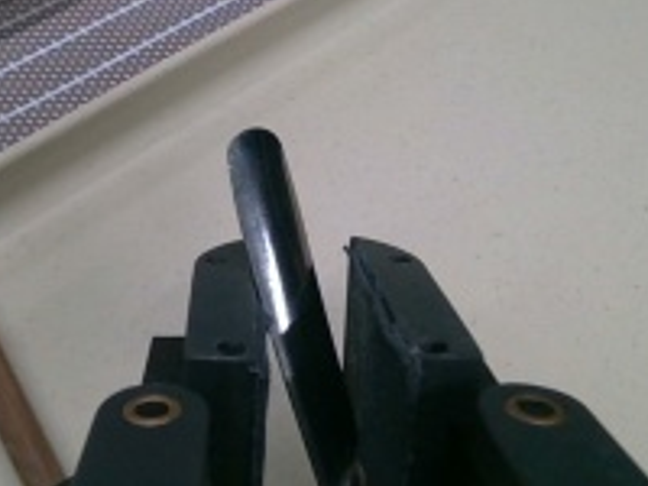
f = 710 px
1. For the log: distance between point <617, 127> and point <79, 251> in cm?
12.7 centimetres
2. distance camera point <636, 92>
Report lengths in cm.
18.3 centimetres
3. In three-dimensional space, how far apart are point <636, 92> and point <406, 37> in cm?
5.8 centimetres
